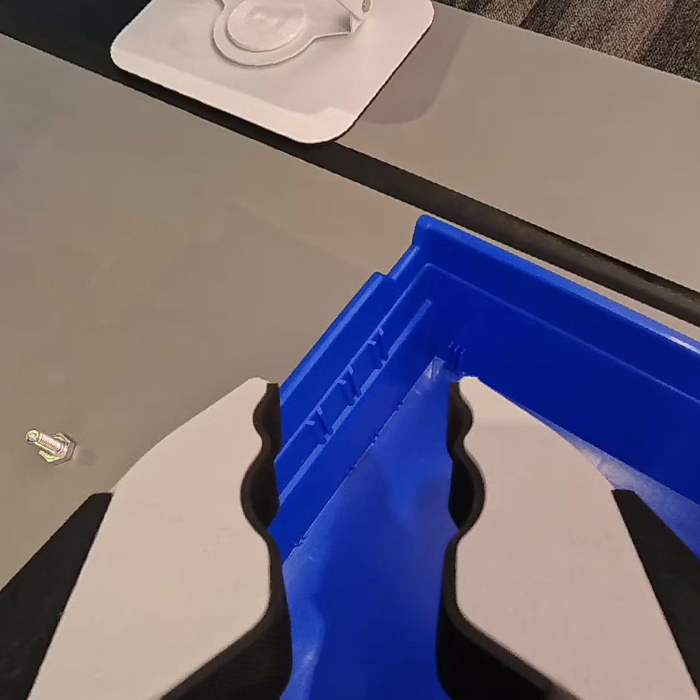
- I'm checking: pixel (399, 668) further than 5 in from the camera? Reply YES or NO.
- YES.
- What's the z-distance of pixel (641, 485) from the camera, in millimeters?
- Maybe 285 mm.
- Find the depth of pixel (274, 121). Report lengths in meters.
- Estimated at 0.441 m.
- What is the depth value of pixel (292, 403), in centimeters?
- About 23.3 cm from the camera.
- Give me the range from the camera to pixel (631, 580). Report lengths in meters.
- Estimated at 0.073 m.
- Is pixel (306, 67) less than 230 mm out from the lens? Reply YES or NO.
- NO.
